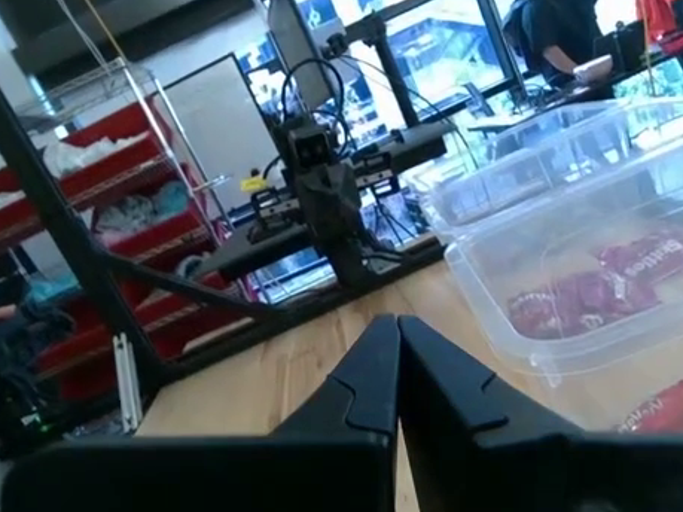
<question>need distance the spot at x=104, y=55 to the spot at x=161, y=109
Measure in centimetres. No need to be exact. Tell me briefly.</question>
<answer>120 cm</answer>
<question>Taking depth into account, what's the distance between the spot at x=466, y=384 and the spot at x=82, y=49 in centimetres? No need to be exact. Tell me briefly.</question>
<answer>Looks like 410 cm.</answer>
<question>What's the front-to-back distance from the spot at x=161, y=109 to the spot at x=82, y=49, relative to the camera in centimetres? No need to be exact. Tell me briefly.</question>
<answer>73 cm behind.</answer>
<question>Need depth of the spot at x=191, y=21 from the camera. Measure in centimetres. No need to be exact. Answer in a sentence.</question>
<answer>The spot at x=191, y=21 sits about 347 cm away.</answer>
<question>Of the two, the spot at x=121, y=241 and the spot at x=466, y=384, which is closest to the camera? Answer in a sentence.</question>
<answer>The nearer one is the spot at x=466, y=384.</answer>
